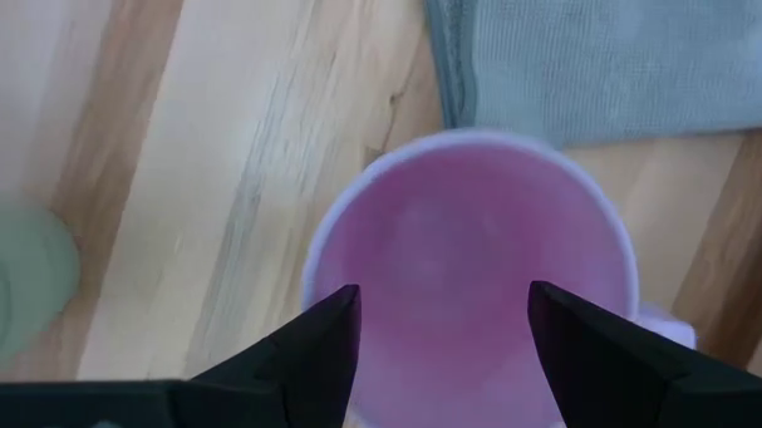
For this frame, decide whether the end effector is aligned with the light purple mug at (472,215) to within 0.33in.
no
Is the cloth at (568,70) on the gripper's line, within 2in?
no
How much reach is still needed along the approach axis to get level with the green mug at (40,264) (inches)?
about 1.6in
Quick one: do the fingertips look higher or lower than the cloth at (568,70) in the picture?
lower
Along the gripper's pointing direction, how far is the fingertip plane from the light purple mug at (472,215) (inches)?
about 2.8in
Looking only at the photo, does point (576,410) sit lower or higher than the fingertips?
lower
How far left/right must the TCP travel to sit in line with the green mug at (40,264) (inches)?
left: 5.8in
